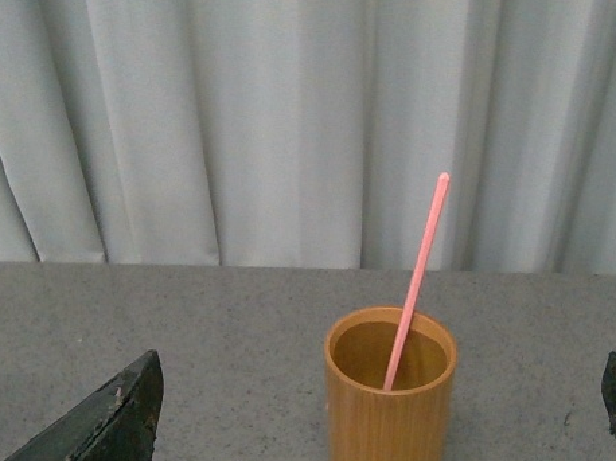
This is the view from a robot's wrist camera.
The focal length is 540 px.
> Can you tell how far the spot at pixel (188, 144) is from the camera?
about 58.0 centimeters
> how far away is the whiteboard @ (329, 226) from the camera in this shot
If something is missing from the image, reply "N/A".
N/A
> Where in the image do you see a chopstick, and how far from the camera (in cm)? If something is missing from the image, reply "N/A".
(416, 278), 35.4 centimeters
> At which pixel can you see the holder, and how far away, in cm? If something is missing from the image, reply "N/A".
(390, 448), 32.2 centimeters
